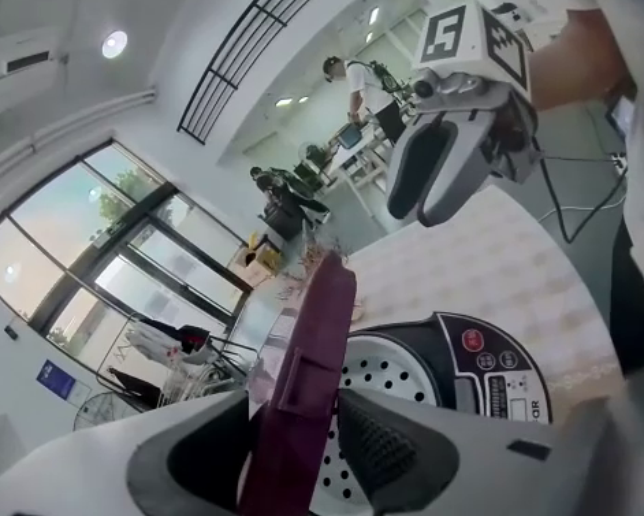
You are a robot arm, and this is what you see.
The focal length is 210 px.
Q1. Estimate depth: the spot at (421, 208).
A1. ~0.5 ft

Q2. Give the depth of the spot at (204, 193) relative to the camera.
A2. ~12.3 ft

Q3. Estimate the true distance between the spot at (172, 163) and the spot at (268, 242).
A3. ~8.6 ft

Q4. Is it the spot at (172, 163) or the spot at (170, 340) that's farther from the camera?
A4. the spot at (172, 163)

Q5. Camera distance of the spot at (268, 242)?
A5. ~13.0 ft

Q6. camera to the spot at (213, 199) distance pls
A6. ~12.8 ft

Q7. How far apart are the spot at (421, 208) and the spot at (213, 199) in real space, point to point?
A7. ~14.9 ft

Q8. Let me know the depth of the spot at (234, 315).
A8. ~11.3 ft

